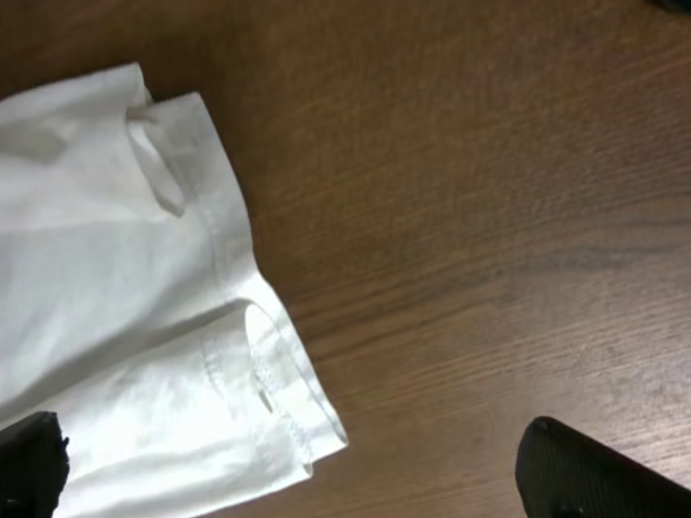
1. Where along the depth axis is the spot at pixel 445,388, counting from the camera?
The depth is 213 millimetres.
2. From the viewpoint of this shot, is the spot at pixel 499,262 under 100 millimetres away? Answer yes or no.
No
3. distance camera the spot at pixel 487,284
About 207 millimetres.
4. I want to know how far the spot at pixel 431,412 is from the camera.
214 millimetres.
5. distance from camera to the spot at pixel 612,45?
It's 195 millimetres away.
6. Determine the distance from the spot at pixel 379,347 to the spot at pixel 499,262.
About 61 millimetres apart.
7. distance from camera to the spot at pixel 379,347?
Maybe 212 millimetres.
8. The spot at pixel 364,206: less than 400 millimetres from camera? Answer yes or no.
Yes
